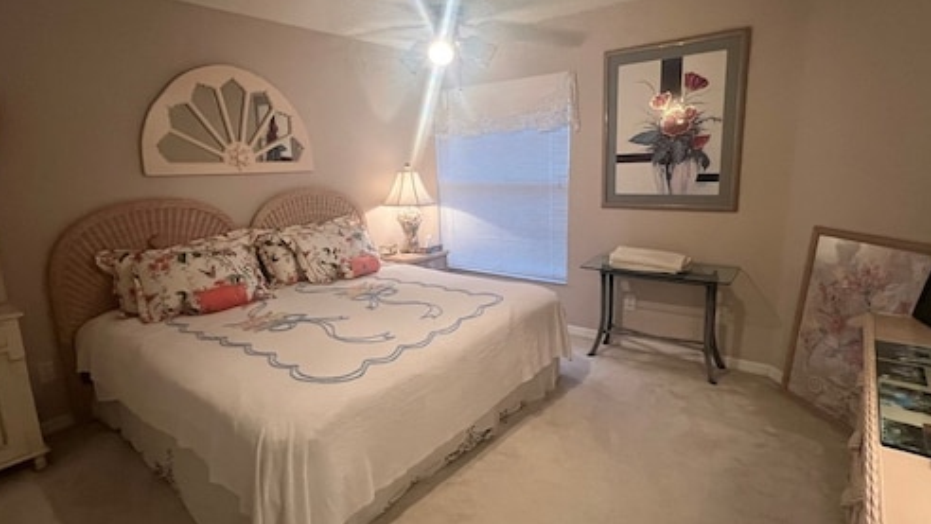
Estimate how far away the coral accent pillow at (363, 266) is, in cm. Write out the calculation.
Edge pixels: (340, 268), (381, 262)
Real size: about 28.4 cm
Size in the image = sqrt((381 - 340)^2 + (268 - 262)^2) = 41 px
Focal length: about 470 px
Depth = focal length * real size / size in the image = 470 * 28.4 / 41 = 325.6 cm
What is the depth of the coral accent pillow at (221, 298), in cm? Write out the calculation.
Edge pixels: (190, 306), (251, 292)
Real size: about 33.8 cm
Size in the image = sqrt((251 - 190)^2 + (306 - 292)^2) = 63 px
Depth = focal length * real size / size in the image = 470 * 33.8 / 63 = 252.2 cm
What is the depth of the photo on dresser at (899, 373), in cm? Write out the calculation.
Edge pixels: (876, 369), (926, 377)
Real size: about 15.2 cm
Size in the image = sqrt((926 - 876)^2 + (377 - 369)^2) = 51 px
Depth = focal length * real size / size in the image = 470 * 15.2 / 51 = 140.1 cm
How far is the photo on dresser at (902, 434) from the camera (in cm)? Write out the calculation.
Edge pixels: (879, 432), (927, 442)
Real size: about 11.3 cm
Size in the image = sqrt((927 - 879)^2 + (442 - 432)^2) = 49 px
Depth = focal length * real size / size in the image = 470 * 11.3 / 49 = 108.4 cm
